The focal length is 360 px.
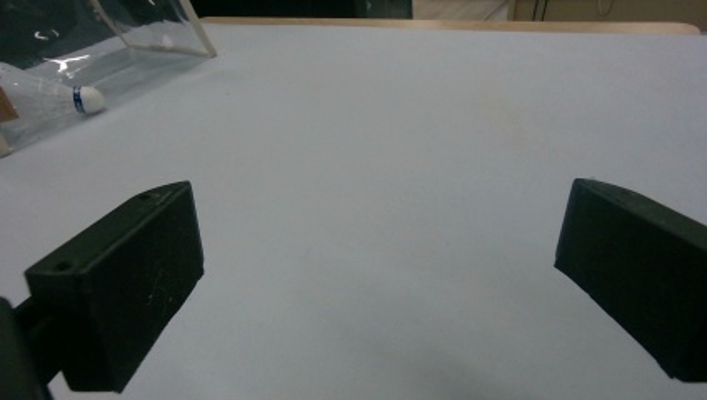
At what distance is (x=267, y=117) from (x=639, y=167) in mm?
262

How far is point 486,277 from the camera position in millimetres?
159

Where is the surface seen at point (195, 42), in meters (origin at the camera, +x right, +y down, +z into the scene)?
(-0.200, -0.201, 0.459)

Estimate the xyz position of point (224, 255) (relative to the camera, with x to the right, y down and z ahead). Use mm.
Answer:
(-69, 30, 195)

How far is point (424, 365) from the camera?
134 mm

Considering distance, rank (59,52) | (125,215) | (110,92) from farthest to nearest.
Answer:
(59,52), (110,92), (125,215)

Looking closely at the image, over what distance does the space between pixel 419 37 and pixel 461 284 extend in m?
0.333

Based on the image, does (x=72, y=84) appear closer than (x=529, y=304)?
No

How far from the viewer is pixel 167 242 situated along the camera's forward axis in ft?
0.243

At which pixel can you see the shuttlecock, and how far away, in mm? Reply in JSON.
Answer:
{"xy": [52, 100], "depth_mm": 355}

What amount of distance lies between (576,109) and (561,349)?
182 mm

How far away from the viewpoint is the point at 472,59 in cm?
34.0

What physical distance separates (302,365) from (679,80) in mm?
310

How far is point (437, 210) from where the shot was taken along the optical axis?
0.642 ft

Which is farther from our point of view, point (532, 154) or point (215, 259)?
point (532, 154)

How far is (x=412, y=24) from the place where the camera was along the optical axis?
512mm

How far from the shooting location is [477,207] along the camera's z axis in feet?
0.631

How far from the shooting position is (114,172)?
27.9 centimetres
